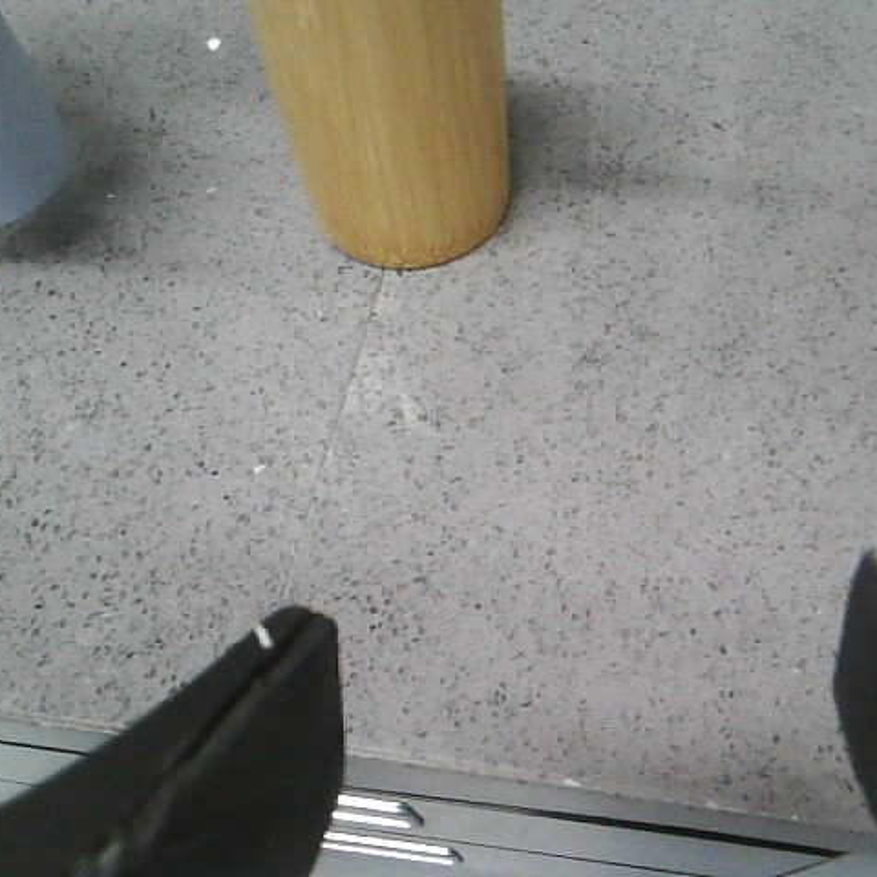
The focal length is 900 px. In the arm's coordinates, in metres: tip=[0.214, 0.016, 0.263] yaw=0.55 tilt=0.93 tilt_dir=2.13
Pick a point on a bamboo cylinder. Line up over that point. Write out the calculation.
Bamboo cylinder: pixel (391, 90)
Going straight down, the gripper lands at: (595, 843)
Error right in the image ≈ -0.056 m
Error up in the image ≈ 0.199 m
Image right, in the arm's axes = (cos(yaw), sin(yaw)) = (cos(0.55), sin(0.55)) = (0.853, 0.523)
Image up, in the arm's axes = (-sin(yaw), cos(yaw)) = (-0.523, 0.853)
Move = error right × image right + error up × image up = -0.056 × (0.853, 0.523) + 0.199 × (-0.523, 0.853) = (-0.152, 0.140) m
Target = tip + move = (0.214, 0.016) + (-0.152, 0.140) = (0.062, 0.156) m
Length of the move = √((-0.152)² + 0.140²) = 0.207 m
Lined up before moving (within 0.02 m)? 0.207 ≥ 0.02, so no
